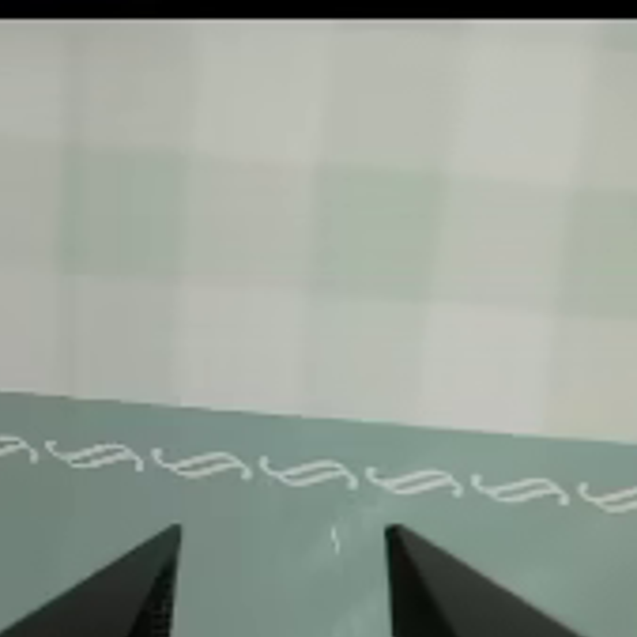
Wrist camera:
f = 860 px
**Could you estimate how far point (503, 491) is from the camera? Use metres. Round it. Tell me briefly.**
0.31 m from the camera.

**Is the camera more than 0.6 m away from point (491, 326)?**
Nope.

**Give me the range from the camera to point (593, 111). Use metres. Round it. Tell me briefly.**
The depth is 0.29 m.

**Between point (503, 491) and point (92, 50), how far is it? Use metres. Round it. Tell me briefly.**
Estimated: 0.20 m.

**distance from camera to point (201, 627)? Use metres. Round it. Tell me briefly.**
It's roughly 0.31 m from the lens.

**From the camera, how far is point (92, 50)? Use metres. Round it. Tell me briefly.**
About 0.28 m from the camera.

